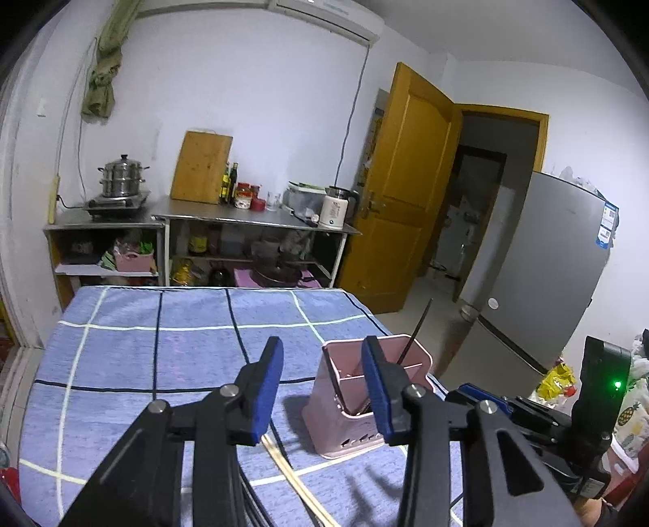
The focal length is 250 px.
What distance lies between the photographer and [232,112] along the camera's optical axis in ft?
4.044

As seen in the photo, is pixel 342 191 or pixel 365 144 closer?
pixel 342 191

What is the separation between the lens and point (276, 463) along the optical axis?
9.85 inches

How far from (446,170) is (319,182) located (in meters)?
1.057

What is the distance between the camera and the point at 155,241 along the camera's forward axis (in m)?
1.040

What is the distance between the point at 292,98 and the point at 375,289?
1.552 metres

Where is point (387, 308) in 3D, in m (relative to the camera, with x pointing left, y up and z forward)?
(-0.595, -0.269, 2.164)

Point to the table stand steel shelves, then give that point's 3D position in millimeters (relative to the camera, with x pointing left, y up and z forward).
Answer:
(252, 218), at (359, 312, 1247)

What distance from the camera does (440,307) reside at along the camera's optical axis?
8.557 feet

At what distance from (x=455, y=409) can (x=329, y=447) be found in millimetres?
273

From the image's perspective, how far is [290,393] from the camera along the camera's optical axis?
1.199 feet

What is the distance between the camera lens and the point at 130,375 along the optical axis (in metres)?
0.285

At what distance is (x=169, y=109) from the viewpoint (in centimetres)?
104.1

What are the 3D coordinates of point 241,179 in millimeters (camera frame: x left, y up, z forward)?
(513, 639, 1464)

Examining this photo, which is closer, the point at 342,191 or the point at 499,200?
the point at 342,191

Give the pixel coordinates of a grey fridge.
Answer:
[538,276]

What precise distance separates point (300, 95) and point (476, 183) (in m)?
2.694

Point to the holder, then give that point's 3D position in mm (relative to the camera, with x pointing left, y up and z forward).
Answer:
[332,410], at (-14, -148, 254)

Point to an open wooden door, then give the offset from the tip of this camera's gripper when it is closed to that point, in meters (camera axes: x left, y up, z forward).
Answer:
[406,190], offset (-0.616, 0.667, 1.510)

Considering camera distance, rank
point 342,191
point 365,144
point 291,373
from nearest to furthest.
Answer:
point 291,373 → point 342,191 → point 365,144

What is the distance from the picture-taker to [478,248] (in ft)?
8.665
